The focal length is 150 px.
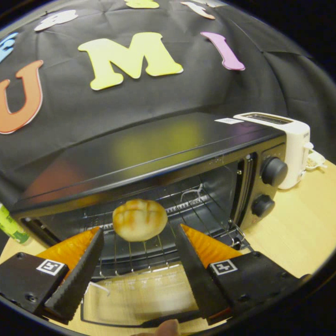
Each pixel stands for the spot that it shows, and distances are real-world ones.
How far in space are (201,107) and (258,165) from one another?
0.453 metres

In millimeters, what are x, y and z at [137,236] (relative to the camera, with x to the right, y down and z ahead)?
(-35, 99, 166)

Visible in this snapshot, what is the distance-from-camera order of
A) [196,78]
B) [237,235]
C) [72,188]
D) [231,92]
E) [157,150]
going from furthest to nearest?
[231,92] > [196,78] > [237,235] > [157,150] > [72,188]

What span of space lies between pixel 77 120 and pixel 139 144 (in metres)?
0.354

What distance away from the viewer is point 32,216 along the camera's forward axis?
0.091m

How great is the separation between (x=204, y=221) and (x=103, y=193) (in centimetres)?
19.8

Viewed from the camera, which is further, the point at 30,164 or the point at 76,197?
the point at 30,164

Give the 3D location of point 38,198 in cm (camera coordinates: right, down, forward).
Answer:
(-11.8, 3.3, 9.7)

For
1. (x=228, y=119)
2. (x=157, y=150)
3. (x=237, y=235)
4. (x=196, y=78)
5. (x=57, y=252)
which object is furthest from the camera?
(x=196, y=78)

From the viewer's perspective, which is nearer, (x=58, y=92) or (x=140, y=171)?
(x=140, y=171)

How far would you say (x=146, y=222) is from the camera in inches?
6.91

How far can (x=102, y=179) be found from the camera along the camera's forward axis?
4.44 inches

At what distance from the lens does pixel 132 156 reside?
0.491 feet

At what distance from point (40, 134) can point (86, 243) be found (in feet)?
1.600

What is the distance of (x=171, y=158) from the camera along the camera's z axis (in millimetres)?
128

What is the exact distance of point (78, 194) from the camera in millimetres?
98

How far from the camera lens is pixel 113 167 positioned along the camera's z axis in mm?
132

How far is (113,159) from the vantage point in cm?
15.1

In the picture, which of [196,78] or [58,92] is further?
[196,78]

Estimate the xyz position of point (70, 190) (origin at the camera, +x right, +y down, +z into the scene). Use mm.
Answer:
(-80, 22, 104)

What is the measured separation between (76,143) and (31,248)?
406 mm

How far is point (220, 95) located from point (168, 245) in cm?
61.7

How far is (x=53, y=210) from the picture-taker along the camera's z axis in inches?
3.72
